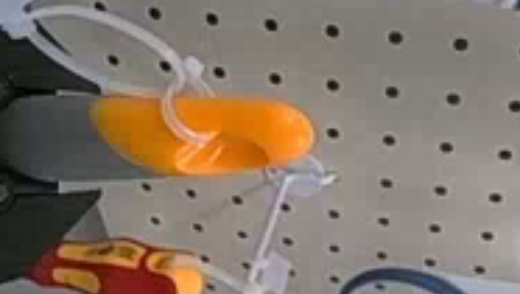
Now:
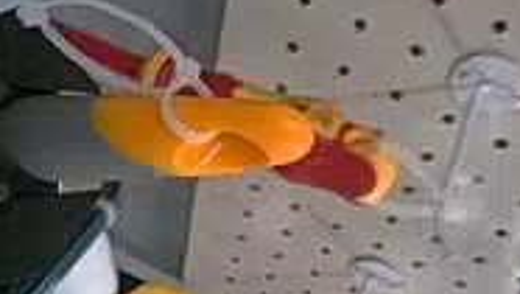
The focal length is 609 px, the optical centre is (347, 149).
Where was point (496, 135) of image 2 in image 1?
[326, 209]
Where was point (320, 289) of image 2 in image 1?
out of view
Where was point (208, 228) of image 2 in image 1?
out of view
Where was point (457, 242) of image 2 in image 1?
out of view
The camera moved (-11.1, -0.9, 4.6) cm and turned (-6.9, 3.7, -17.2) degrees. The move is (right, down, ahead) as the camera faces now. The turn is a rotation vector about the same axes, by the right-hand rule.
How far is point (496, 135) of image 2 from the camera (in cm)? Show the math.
In image 1: (326, 209)
Lens distortion: small
With the camera's turn undone = (326, 209) rotated by (6.9, -3.7, 17.2) degrees = (281, 122)
Disparity in x = 281 − 496 = -215 px
Pixels from centre = 281 − 347 = -66 px
Depth = (focal length × move right − pixels from centre × move ahead) / disparity = (609 × (-11.1) − (-66) × 4.6) / (-215) = (-6759.9 − (-303.6)) / (-215) = -6456.3 / (-215) = 30.0 cm
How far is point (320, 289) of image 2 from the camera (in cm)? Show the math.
In image 1: out of view, so can't triangulate
Estimated depth ≈ 44.1 cm
